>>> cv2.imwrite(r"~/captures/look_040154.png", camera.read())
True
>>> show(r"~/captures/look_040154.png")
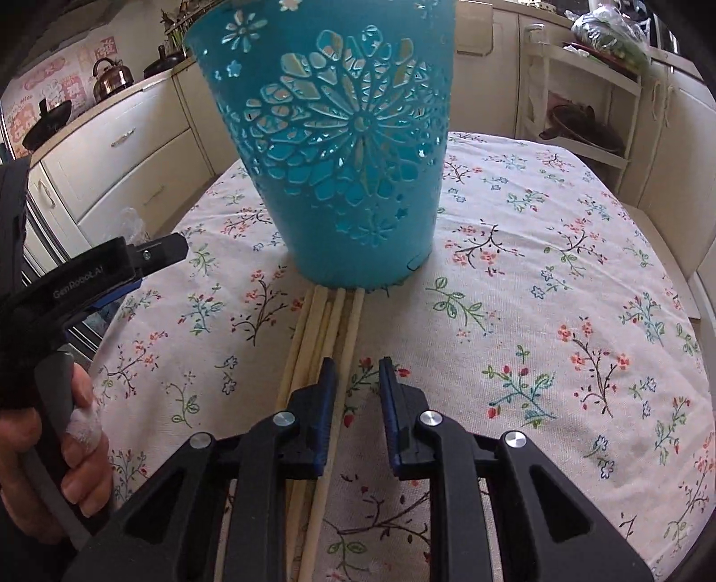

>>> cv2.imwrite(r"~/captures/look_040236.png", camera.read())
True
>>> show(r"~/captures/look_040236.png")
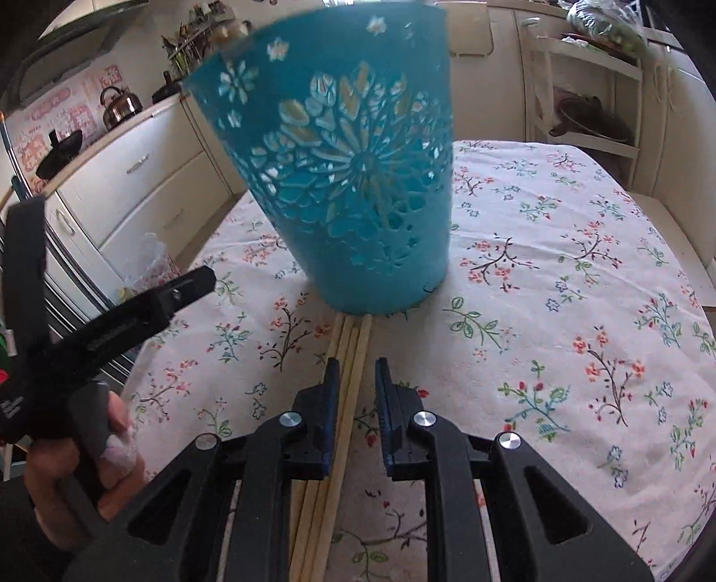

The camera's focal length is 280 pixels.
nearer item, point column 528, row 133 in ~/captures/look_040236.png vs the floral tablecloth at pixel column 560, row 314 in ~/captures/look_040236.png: the floral tablecloth at pixel column 560, row 314 in ~/captures/look_040236.png
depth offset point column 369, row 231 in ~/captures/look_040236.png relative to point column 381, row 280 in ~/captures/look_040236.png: -1.0 inches
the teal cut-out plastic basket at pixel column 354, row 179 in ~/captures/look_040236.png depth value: 3.7 inches
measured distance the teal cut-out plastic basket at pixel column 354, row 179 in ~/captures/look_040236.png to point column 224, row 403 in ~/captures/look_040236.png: 5.8 inches
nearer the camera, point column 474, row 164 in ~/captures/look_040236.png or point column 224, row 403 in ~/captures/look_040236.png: point column 224, row 403 in ~/captures/look_040236.png
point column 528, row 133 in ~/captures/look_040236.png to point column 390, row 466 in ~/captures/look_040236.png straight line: 43.2 inches
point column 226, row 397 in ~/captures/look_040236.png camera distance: 6.0 inches
